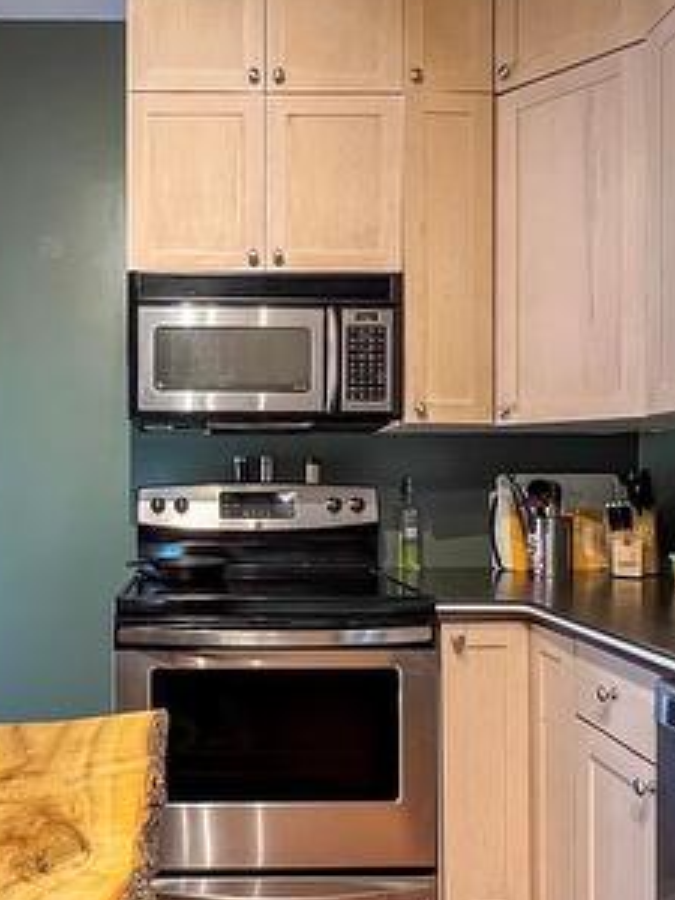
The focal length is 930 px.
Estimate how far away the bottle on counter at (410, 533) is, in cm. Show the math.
Edges: (410, 476), (410, 576)
Physical size ≈ 30.1 cm
Size in pixels = 576 - 476 = 100 px
Depth = focal length * physical size / size in pixels = 930 * 30.1 / 100 = 279.9 cm
